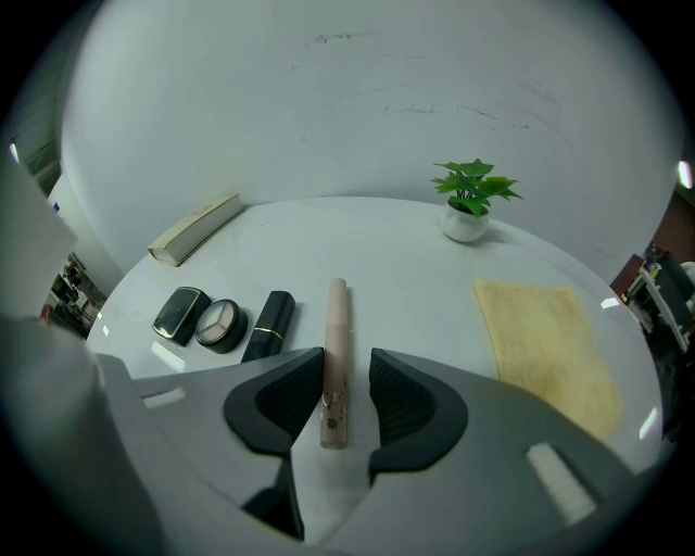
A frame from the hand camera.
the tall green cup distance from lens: No tall green cup visible
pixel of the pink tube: (336, 327)
